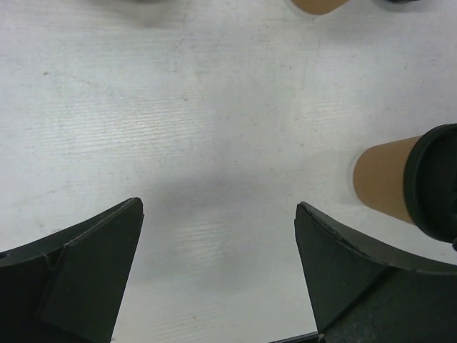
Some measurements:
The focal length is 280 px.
What is the distance that the fingertips are from the cup @ (405, 178)?
A. 4.1 centimeters
B. 28.4 centimeters
C. 14.9 centimeters
D. 7.8 centimeters
C
How far away is the black lid @ (430, 169) from the hand's fingertips?
A. 7.4 centimeters
B. 67.8 centimeters
C. 32.4 centimeters
D. 15.5 centimeters
D
